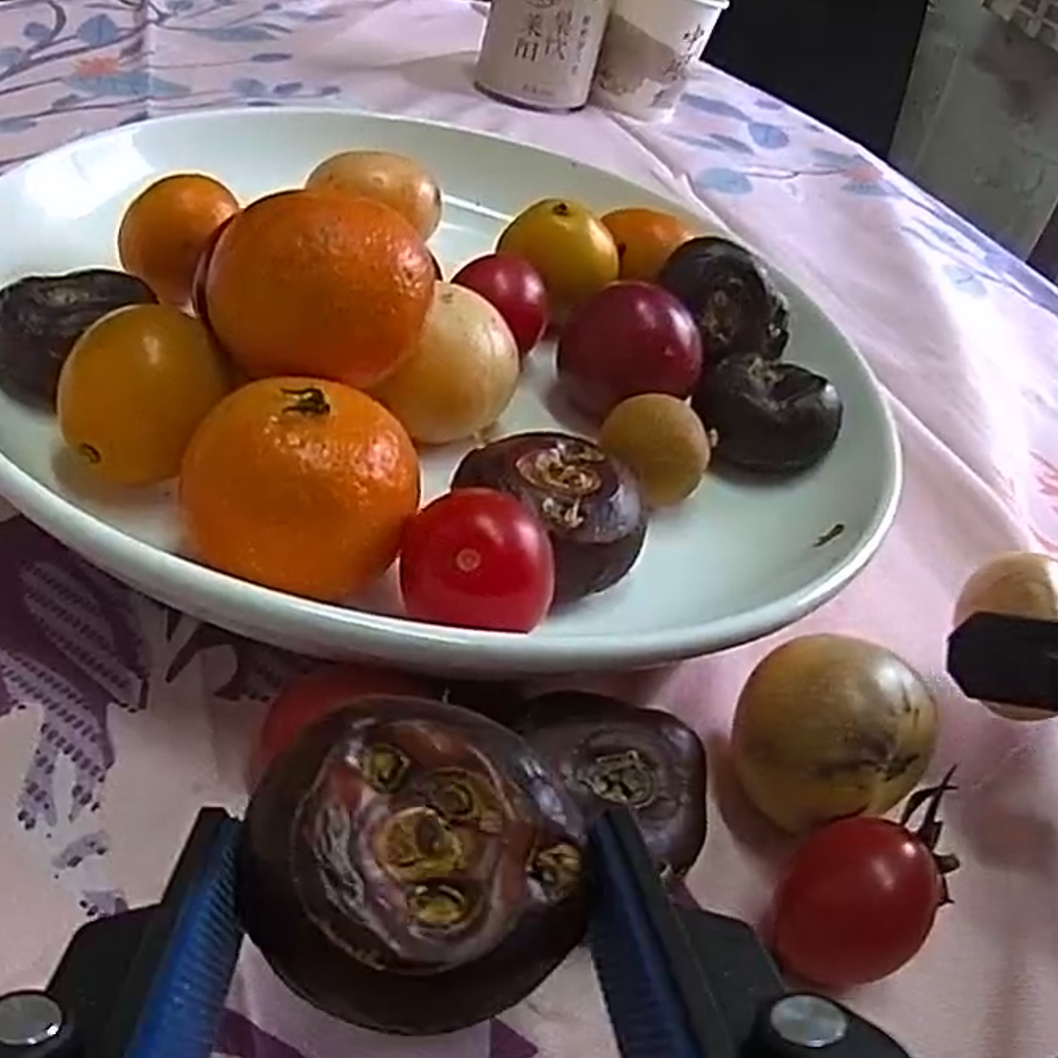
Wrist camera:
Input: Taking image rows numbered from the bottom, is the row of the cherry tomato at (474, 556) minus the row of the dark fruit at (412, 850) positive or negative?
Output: Positive.
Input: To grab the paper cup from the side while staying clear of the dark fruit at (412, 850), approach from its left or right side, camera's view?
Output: Right.
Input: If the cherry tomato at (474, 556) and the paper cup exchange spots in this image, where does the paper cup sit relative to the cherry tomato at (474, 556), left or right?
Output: Left.
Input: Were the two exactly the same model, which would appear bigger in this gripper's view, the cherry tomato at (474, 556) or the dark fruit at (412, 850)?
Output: The dark fruit.
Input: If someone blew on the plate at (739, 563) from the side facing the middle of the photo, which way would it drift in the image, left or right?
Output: Right.
